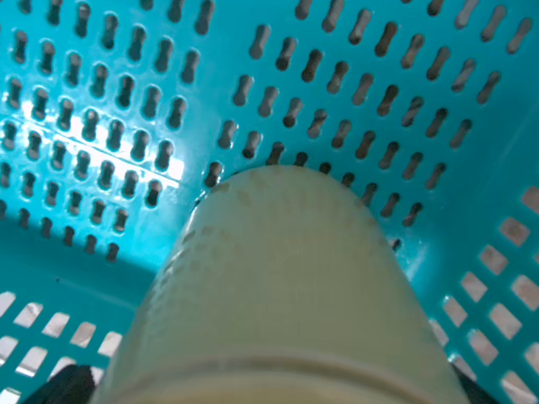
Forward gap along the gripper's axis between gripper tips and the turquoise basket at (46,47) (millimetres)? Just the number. 66
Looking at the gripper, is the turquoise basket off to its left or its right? left
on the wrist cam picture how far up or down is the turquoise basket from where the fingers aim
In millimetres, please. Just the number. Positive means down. -72
